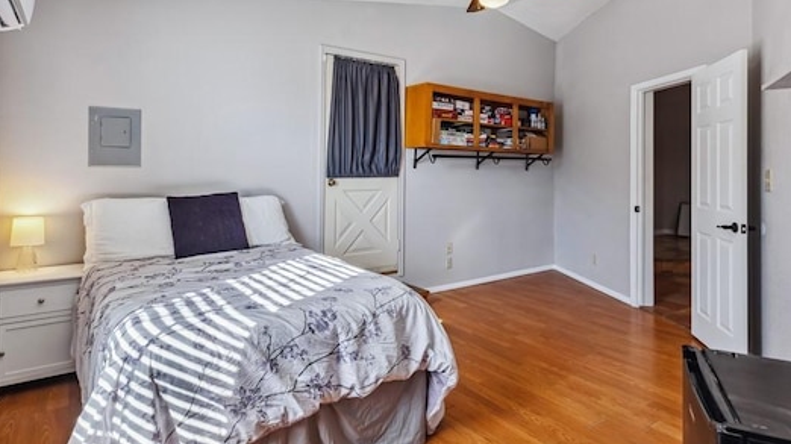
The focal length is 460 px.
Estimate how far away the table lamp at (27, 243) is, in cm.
272.3
